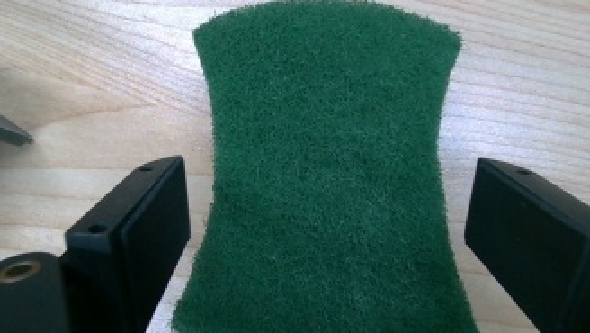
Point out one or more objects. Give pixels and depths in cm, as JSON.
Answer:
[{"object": "green scouring sponge", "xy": [324, 186], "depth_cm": 9.9}]

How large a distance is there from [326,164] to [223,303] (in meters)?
0.043

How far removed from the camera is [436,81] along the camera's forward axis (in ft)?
0.351

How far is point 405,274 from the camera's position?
95 millimetres

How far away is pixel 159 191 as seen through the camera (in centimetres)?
8.4

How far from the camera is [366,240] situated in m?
0.095

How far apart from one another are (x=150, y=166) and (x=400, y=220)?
0.063 metres

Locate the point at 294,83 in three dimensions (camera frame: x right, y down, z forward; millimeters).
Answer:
(0, -22, 104)

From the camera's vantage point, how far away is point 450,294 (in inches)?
3.79

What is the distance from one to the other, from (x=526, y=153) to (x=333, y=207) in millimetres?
76

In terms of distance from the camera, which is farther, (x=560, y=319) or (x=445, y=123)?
(x=445, y=123)

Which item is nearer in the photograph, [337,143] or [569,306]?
[569,306]

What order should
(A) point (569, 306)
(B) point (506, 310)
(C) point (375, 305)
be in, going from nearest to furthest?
(A) point (569, 306), (C) point (375, 305), (B) point (506, 310)

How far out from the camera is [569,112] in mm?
131

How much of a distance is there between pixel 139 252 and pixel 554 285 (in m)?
0.078

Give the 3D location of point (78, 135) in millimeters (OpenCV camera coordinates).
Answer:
(-74, -10, 133)

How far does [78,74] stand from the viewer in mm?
136

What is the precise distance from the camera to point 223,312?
96mm
